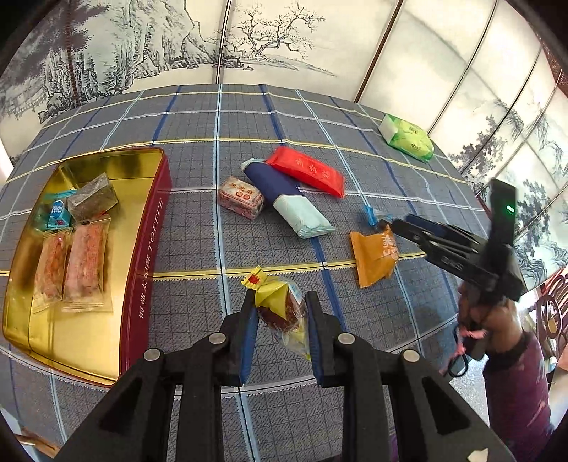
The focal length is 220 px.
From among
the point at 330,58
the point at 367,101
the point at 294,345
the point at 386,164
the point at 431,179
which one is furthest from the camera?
the point at 367,101

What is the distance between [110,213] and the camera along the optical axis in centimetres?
19.9

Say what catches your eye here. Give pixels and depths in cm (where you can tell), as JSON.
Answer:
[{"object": "dark red wall marked TOFFEE", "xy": [142, 256], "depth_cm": 15.2}, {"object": "small teal packet", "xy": [57, 213]}, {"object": "grey-green wrapped block", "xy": [93, 196]}, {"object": "tabletop", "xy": [199, 249], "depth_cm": 20.5}, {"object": "orange pouch", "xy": [373, 257], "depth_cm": 22.1}, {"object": "small pink-and-red printed block", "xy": [240, 197], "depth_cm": 21.9}]

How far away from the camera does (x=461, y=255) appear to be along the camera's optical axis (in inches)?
6.02

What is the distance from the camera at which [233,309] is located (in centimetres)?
18.4

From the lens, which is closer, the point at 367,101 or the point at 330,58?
the point at 330,58

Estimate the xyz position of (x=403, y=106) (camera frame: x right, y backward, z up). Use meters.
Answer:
(0.504, -0.679, 0.560)

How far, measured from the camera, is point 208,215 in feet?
0.75

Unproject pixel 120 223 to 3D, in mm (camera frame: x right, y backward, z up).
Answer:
(-183, -197, 21)

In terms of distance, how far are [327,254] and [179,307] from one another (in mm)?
159

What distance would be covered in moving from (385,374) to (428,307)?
233 millimetres

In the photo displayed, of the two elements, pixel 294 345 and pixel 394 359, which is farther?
pixel 294 345

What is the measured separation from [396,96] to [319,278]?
84.3cm

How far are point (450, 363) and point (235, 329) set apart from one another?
29.5cm

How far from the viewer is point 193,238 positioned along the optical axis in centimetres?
21.0

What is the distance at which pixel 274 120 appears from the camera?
36.5 cm

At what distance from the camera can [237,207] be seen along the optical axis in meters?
0.23

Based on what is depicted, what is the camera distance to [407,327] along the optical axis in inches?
8.27
